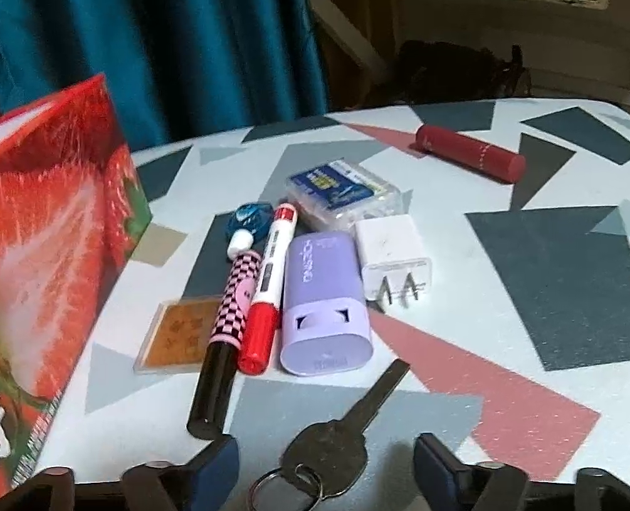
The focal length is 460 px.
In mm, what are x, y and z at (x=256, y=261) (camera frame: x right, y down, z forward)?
(-35, 3, 280)

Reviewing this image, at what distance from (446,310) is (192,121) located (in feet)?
1.583

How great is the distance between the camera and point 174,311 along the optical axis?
274mm

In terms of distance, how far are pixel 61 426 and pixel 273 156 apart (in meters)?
0.318

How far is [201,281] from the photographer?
29.7cm

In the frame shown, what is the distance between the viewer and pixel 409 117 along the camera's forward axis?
0.494 m

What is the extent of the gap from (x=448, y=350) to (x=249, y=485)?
0.110 m

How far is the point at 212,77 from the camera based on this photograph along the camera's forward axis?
1.863 feet

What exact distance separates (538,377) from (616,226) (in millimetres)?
158

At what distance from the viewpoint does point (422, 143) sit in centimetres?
40.0

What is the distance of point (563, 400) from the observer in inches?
6.95

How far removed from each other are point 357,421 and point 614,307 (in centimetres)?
15.4

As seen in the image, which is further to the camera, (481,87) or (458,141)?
(481,87)

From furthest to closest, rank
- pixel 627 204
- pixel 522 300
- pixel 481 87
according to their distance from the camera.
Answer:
pixel 481 87, pixel 627 204, pixel 522 300

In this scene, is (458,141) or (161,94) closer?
(458,141)

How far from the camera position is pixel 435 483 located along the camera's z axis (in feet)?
0.333

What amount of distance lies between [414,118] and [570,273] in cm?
29.3

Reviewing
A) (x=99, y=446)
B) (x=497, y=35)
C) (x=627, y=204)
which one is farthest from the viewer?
(x=497, y=35)

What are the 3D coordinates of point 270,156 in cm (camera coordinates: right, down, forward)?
(-4.3, -9.8, 45.5)

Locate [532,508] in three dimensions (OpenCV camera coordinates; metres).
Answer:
(0.043, 0.048, 0.074)

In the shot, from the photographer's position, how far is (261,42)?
0.641 metres

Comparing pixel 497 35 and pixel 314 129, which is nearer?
pixel 314 129

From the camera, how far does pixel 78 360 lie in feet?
0.828
